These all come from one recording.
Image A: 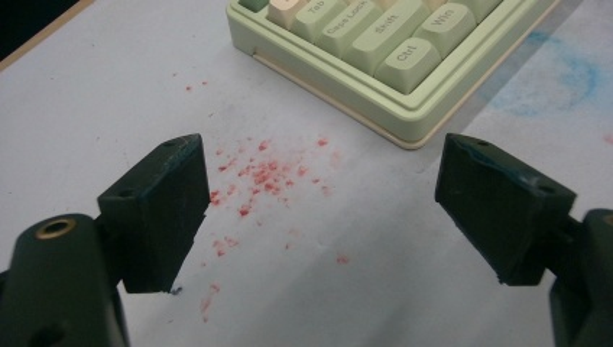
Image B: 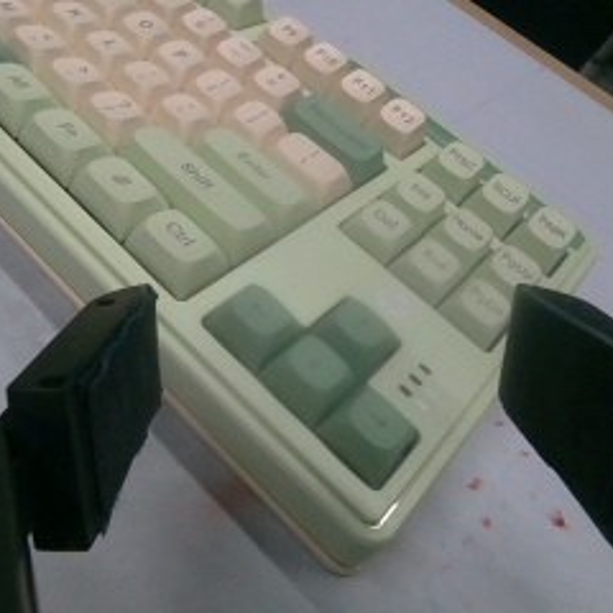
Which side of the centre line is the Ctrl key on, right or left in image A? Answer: Right.
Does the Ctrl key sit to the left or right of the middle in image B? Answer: Left.
